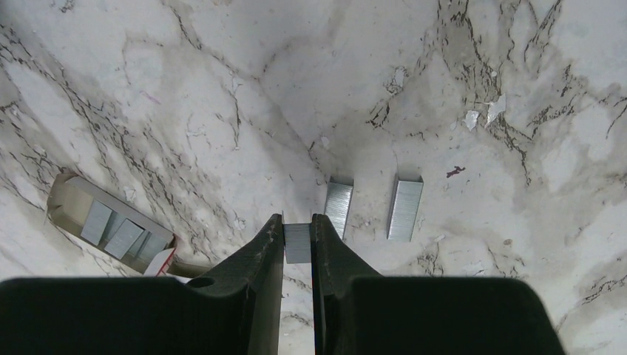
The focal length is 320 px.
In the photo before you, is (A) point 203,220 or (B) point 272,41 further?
(A) point 203,220

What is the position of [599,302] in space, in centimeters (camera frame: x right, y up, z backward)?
(16.1, -6.9, -18.1)

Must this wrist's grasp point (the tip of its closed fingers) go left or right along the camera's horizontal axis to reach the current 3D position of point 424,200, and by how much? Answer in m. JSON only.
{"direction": "right", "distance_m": 0.063}

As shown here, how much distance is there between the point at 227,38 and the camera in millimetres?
141

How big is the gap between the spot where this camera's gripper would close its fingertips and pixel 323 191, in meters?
0.028

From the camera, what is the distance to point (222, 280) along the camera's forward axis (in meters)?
0.073

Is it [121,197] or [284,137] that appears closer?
[284,137]

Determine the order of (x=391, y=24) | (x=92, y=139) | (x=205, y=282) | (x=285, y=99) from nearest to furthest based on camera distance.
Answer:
(x=205, y=282) < (x=391, y=24) < (x=285, y=99) < (x=92, y=139)

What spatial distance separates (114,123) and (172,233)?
0.237 ft

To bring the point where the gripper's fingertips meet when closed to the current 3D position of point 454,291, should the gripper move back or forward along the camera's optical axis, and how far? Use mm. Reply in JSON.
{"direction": "back", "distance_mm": 116}

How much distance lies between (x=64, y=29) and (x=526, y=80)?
209 millimetres

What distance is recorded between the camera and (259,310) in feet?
0.215

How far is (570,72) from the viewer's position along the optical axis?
129 millimetres

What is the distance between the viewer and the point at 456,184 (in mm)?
159

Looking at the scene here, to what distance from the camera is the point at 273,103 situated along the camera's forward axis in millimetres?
152

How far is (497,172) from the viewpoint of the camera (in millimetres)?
153

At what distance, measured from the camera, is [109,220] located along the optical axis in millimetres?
192

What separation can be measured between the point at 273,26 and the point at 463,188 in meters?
0.118

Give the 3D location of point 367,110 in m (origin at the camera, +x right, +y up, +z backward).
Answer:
(0.023, 0.033, -0.148)

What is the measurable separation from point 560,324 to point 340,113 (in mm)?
187

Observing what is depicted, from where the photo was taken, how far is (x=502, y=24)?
0.124 meters

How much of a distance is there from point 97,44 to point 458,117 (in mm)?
172

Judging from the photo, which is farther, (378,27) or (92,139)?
(92,139)

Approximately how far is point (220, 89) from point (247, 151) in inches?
1.29

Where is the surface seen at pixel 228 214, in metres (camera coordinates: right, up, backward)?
(-0.051, -0.019, -0.187)

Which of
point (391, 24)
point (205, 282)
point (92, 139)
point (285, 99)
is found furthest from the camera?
point (92, 139)

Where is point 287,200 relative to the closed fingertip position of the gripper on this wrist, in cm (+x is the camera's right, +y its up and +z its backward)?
(-0.9, 0.8, -2.8)
